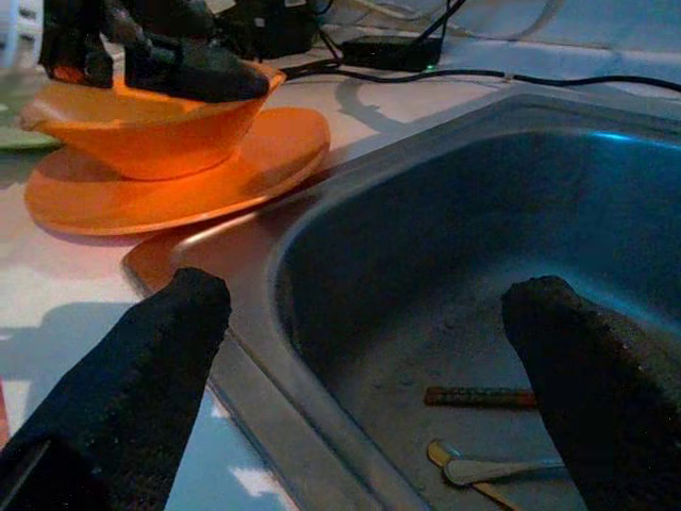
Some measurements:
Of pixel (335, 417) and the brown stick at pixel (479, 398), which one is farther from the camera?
The brown stick at pixel (479, 398).
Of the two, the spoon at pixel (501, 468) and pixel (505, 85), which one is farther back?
Pixel (505, 85).
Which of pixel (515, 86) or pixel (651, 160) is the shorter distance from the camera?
Pixel (651, 160).
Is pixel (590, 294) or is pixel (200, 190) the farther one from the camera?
Pixel (590, 294).
